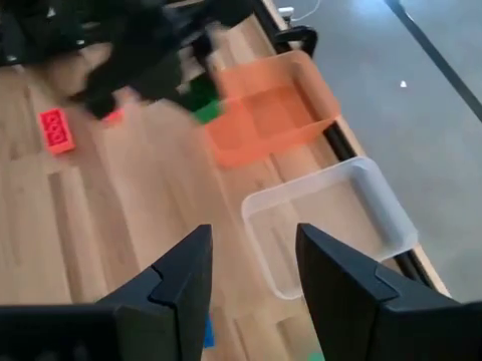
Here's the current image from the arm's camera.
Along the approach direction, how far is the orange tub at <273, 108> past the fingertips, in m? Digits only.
0.430
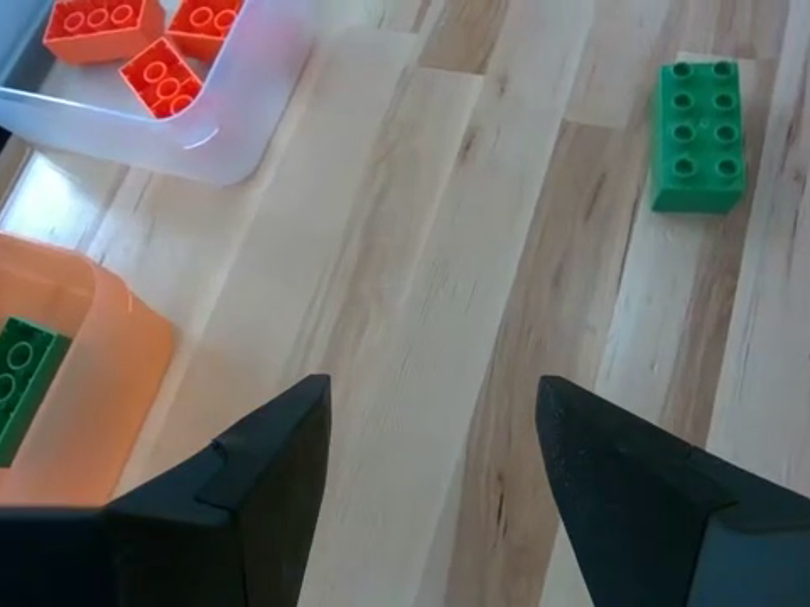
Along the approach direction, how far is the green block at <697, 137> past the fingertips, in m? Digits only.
0.139
